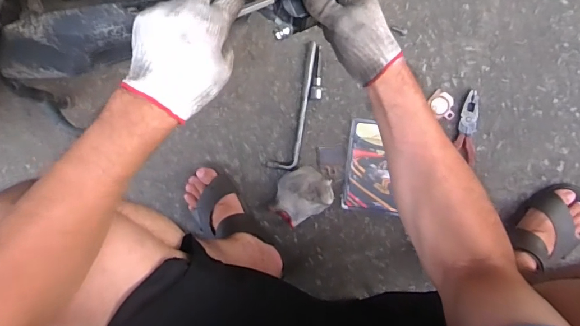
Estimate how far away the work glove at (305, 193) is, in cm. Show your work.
Edge pixels: (322, 173), (281, 218)
Physical span ≈ 11.0 cm
Span in pixels = √((322 − 281)² + (218 − 173)²) = 61 px
Focal length ≈ 400 px
Distance = focal length × physical span / span in pixels = 400 × 11.0 / 61 = 72.1 cm
